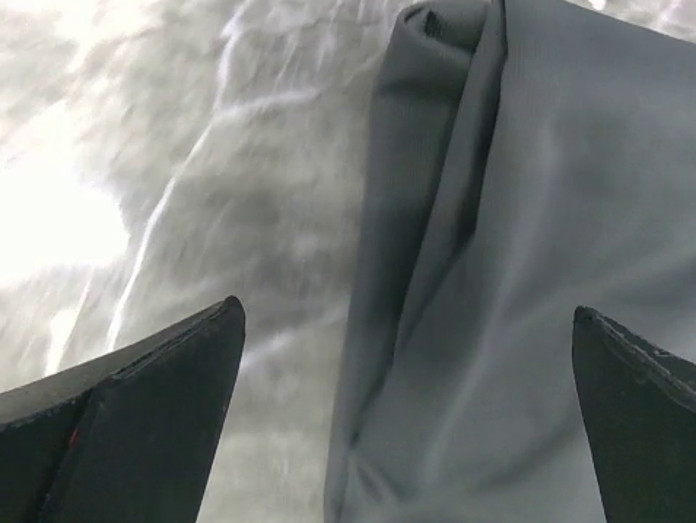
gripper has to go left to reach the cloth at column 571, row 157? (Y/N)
N
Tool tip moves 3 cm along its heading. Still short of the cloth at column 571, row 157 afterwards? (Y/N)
Y
